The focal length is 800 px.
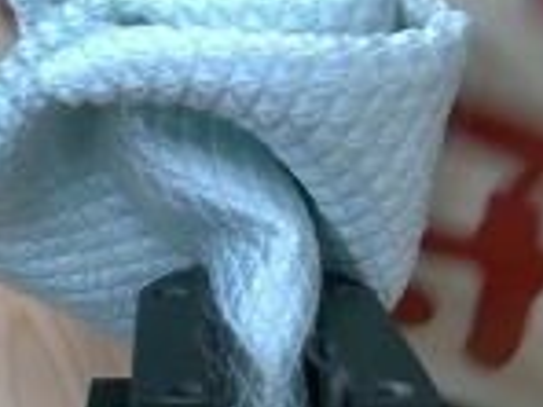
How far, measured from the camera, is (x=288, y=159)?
83 mm

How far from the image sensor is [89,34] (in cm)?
7.9

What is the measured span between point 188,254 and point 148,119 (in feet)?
0.064

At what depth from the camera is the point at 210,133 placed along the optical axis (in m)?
0.085

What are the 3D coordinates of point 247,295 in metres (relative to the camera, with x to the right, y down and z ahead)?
(-0.003, 0.010, 0.088)

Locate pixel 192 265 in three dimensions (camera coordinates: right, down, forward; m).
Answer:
(-0.010, 0.008, 0.097)

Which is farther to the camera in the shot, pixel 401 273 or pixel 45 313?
pixel 45 313

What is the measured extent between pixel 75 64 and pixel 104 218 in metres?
0.023

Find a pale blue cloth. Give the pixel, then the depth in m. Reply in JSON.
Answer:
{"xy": [218, 89], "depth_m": 0.077}

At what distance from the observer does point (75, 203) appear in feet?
0.305

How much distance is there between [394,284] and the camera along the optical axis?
0.096 m

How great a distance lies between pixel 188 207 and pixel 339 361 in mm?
24

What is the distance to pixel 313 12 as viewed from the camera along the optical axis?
0.078 meters

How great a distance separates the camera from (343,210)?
87 mm

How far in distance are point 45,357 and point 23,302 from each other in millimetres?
14

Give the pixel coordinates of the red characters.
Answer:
(526,240)

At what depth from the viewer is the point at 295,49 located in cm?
7.6

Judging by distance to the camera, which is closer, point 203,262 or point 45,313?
point 203,262
